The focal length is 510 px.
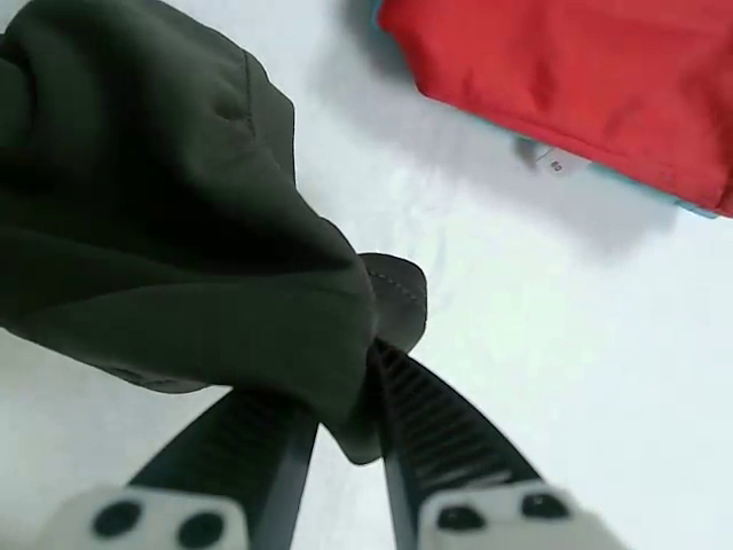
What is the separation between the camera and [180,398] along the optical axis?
20.2 cm

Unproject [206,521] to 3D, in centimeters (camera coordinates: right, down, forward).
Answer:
(-2.4, 3.4, 7.3)

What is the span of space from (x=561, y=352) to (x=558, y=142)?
93 mm

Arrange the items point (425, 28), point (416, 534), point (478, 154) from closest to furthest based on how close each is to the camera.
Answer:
point (416, 534)
point (425, 28)
point (478, 154)

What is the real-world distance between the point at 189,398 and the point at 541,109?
0.172m

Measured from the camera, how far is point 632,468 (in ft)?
0.791

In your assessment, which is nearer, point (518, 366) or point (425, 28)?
point (425, 28)

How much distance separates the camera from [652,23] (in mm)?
189

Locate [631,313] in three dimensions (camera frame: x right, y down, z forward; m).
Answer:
(0.115, 0.017, 0.235)

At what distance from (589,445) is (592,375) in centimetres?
3.2

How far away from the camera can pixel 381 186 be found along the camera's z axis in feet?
0.691

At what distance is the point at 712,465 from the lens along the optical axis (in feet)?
0.820

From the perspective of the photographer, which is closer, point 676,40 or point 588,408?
point 676,40

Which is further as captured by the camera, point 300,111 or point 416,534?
point 300,111

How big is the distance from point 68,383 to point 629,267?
23.7cm

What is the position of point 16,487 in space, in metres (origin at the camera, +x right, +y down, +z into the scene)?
(-0.137, 0.080, 0.194)

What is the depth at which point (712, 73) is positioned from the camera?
0.633 feet

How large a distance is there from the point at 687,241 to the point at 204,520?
0.785 ft

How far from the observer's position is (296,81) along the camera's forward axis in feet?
0.664

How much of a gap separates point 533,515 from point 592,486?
0.191 meters

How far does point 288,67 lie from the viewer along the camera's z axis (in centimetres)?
20.1

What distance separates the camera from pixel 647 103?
0.632 feet

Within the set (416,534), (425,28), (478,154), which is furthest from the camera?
(478,154)
